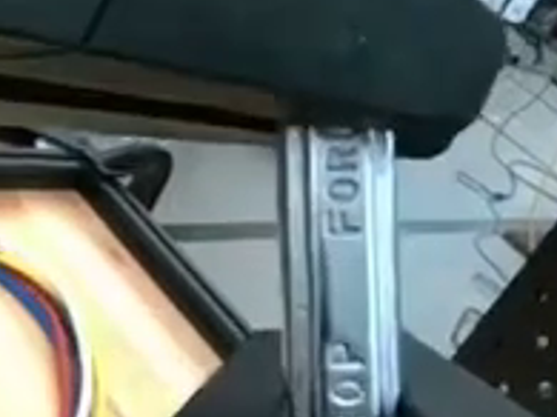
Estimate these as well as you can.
The estimated depth of the silver wrench near (341, 292) from the camera is 86mm.
Of the surface at (4, 381) and the shaft near (341, 398), the more remote from the camera is the surface at (4, 381).
Along the optical axis, the surface at (89, 341) is offset behind the surface at (309, 152) by 413mm.
For the surface at (7, 367) versus the surface at (138, 35), the deeper object is the surface at (7, 367).
The camera sees the surface at (9, 378) at a depth of 446mm.
